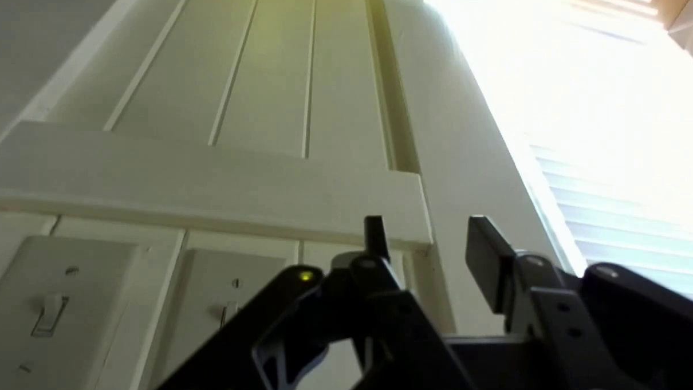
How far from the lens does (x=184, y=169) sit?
1.061ft

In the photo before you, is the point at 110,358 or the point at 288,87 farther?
the point at 288,87

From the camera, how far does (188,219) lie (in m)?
0.300

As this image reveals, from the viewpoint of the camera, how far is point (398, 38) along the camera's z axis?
574 mm

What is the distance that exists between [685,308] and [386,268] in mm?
75

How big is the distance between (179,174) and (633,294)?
0.964 ft

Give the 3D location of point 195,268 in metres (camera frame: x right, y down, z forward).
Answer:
(-0.100, 0.049, 0.281)

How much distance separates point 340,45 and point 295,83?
0.402 ft

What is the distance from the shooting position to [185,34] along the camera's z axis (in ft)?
1.595

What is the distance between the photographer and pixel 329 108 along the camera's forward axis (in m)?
0.451

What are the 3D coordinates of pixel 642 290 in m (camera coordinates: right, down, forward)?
(0.077, 0.025, 0.109)

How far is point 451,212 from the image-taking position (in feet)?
1.166

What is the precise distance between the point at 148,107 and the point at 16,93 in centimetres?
9.4

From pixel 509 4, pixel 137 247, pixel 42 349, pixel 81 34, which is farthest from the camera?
pixel 509 4

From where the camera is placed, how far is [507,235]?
0.351m

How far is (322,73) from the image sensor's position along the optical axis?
49.8cm

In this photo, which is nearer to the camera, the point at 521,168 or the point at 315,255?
the point at 315,255

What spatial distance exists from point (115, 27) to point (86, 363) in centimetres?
37.3

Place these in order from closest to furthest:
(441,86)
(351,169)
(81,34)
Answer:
(351,169), (81,34), (441,86)

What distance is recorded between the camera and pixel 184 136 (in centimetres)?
37.2

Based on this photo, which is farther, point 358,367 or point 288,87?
point 288,87

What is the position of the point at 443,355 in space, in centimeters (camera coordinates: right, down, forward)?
(1.8, 3.0, 8.0)

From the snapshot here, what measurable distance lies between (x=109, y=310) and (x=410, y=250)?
0.689ft
